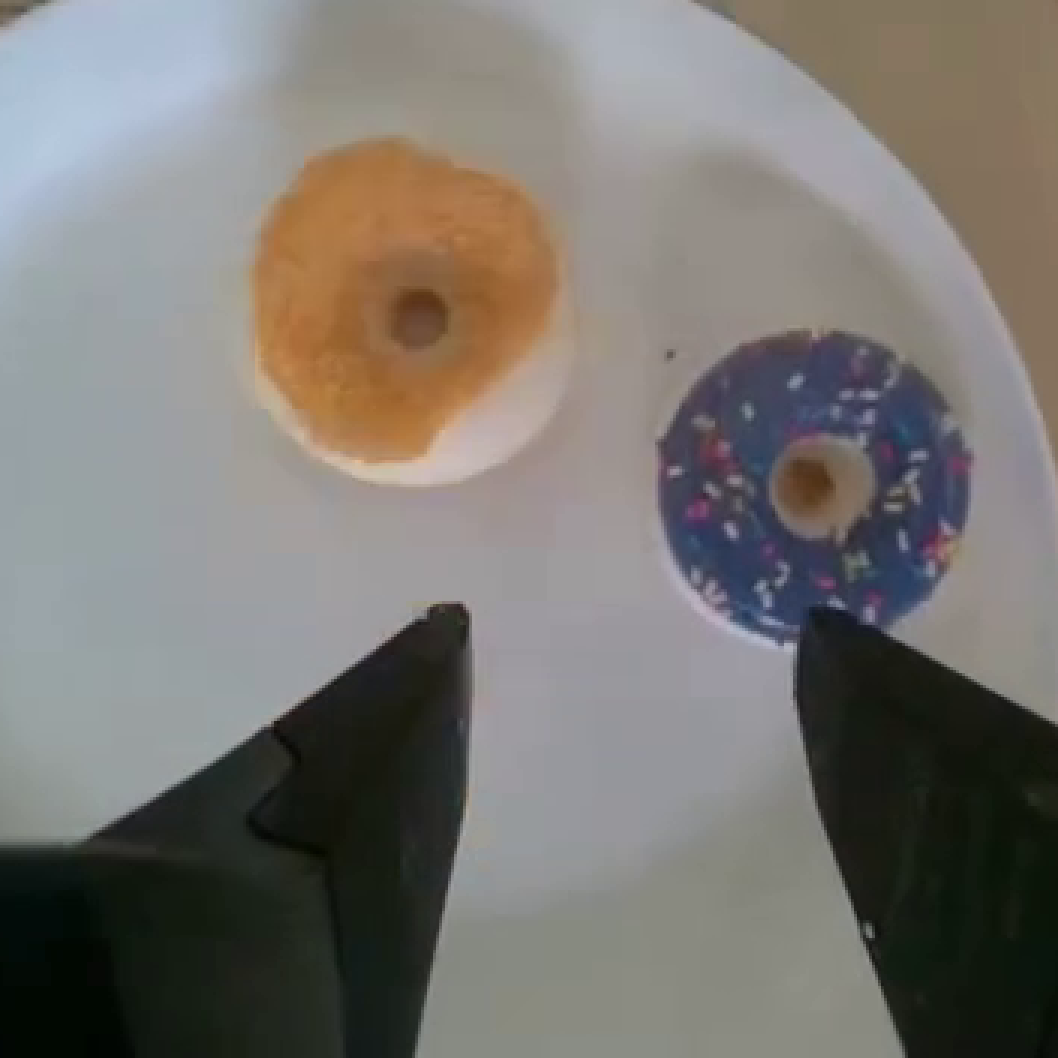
With respect to the blue sprinkled donut at (807, 386), the white plate at (25, 566) is positioned to the left in the frame.
If the robot picked up the blue sprinkled donut at (807, 386), it would carry it to the mini orange donut at (407, 256) by moving it to the left in the frame.
Sliding the white plate at (25, 566) over to the mini orange donut at (407, 256) would move it in the image in this vertical direction: up.
The blue sprinkled donut at (807, 386) is the target; the vertical direction the white plate at (25, 566) needs to travel in the image is up.
